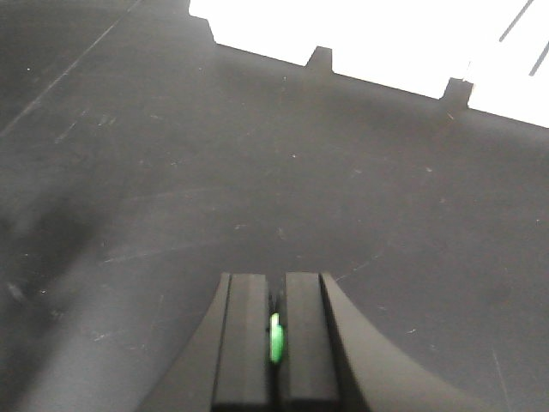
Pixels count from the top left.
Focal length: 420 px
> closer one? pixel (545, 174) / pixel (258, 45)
Pixel (545, 174).
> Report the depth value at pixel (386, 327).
34.0cm.
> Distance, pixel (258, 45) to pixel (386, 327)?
35.7cm.
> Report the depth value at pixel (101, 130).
47.3cm.
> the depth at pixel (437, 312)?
34.5cm.
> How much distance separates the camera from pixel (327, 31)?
45.4cm.
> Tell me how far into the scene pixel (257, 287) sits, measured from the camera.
10.4cm.
